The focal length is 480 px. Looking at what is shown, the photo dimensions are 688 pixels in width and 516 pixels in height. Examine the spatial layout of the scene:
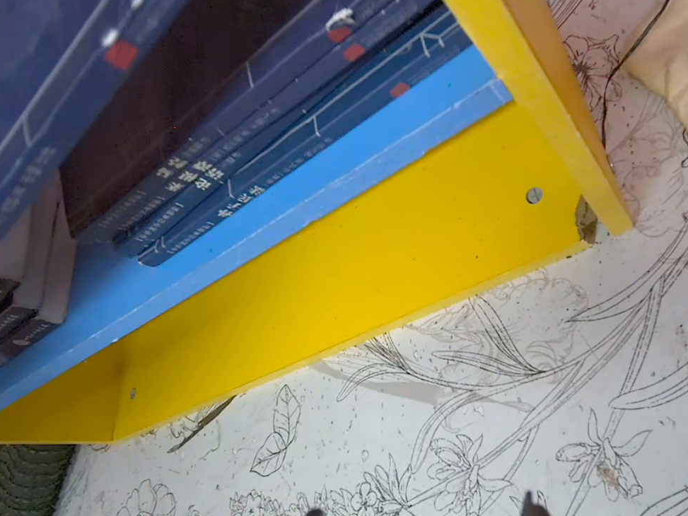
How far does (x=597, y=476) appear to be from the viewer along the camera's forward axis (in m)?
0.212

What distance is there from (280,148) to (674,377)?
19.9 centimetres

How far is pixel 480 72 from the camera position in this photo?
0.473ft

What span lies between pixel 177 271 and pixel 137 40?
0.138 metres

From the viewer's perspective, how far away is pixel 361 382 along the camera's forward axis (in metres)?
0.328

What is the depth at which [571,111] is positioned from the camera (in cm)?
16.5

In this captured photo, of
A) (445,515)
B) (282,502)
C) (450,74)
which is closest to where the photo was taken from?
(450,74)

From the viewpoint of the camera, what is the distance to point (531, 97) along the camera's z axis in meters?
0.146

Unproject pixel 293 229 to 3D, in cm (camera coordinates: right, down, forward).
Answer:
(-1.9, -1.1, 20.3)

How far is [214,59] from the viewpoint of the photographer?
175mm

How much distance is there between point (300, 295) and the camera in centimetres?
37.6

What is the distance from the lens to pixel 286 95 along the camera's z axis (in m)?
0.165

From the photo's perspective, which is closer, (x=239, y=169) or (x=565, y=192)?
(x=239, y=169)

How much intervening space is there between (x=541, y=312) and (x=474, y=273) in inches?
1.75

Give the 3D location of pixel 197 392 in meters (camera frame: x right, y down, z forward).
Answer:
(-0.120, 0.108, 0.433)

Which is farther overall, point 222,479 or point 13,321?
point 222,479

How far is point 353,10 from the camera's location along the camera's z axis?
13.8 cm

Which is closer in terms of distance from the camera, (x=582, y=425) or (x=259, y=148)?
(x=259, y=148)

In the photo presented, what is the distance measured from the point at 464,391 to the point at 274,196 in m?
0.155

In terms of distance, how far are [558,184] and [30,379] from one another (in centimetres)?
33.7

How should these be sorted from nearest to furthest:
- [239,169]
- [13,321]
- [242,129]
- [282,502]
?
[242,129] → [239,169] → [13,321] → [282,502]

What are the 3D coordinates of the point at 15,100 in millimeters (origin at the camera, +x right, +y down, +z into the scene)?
(-73, -34, 124)

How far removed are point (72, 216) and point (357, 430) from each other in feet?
0.648
